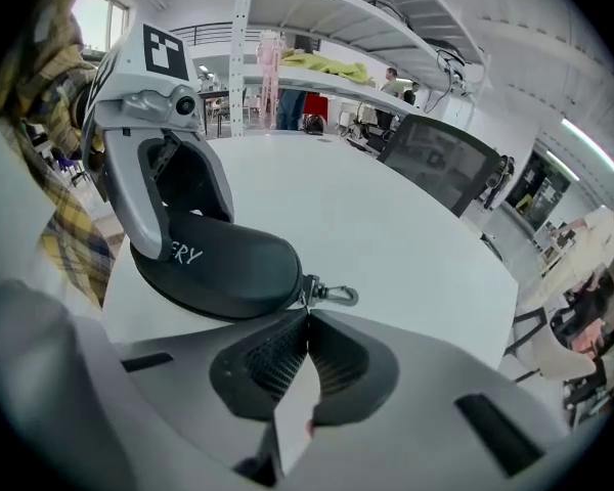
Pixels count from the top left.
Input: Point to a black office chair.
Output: (443, 162)
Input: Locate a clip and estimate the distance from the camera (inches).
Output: (335, 295), 5.8 inches
